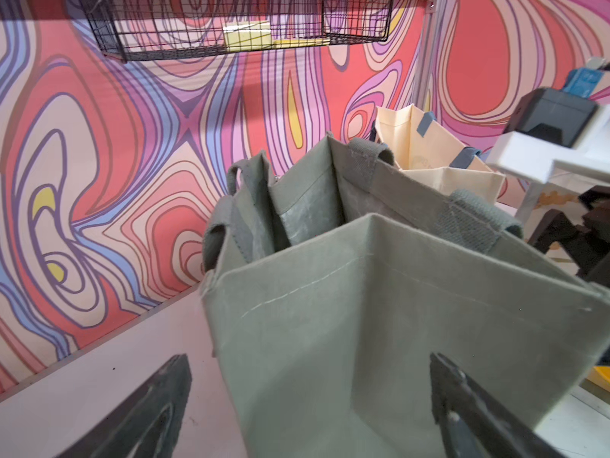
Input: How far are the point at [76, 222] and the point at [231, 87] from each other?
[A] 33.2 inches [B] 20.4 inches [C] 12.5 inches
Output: C
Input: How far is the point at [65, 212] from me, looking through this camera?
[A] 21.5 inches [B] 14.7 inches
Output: B
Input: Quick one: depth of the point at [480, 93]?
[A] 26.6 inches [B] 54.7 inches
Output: A
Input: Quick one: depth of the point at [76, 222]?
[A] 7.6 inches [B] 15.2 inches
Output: B
